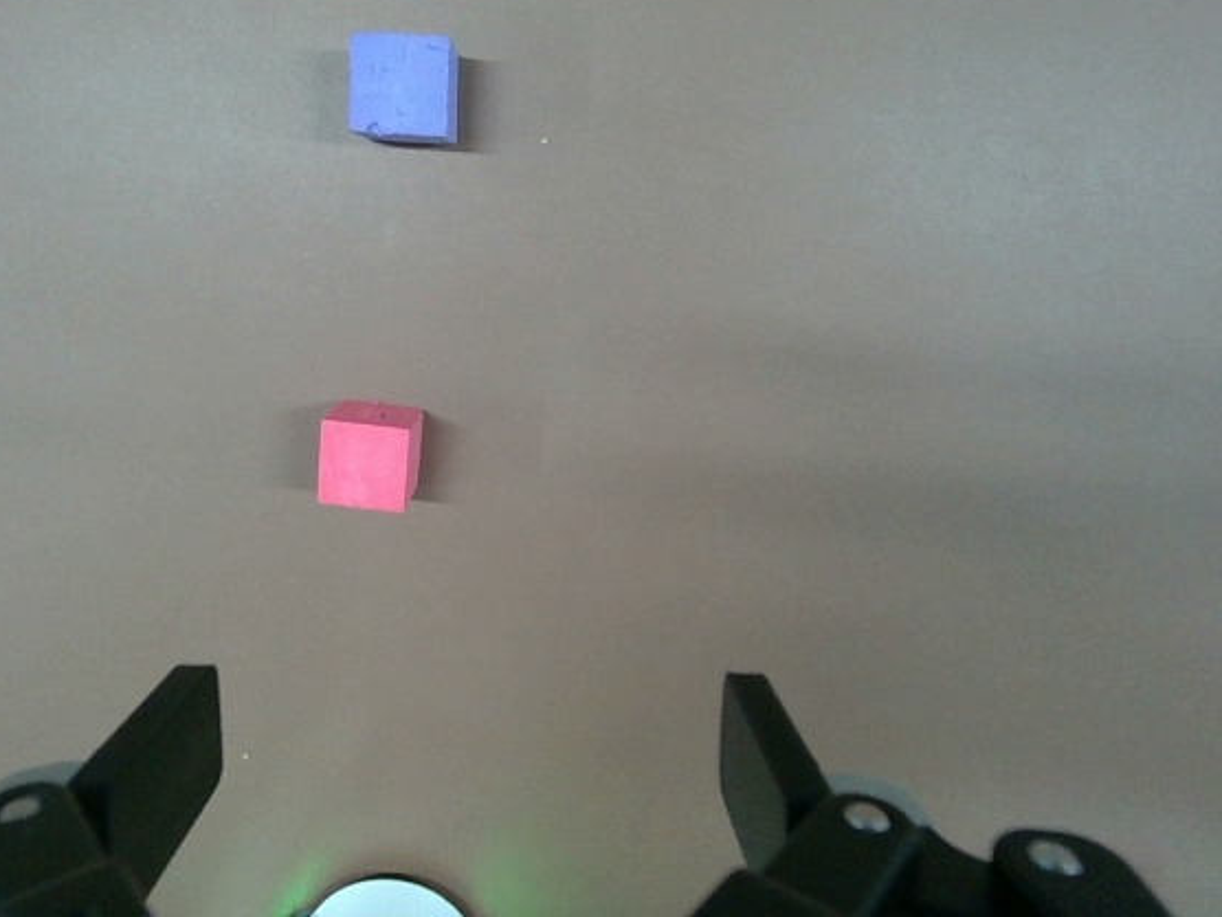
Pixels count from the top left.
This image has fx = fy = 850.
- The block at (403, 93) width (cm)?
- ~6.6 centimeters
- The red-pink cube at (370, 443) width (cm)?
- ~6.6 centimeters
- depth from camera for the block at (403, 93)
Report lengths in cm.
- ~52.1 centimeters
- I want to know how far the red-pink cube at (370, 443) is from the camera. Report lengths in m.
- ~0.569 meters
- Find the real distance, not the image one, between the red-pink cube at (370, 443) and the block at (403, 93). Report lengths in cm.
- ~22.4 centimeters
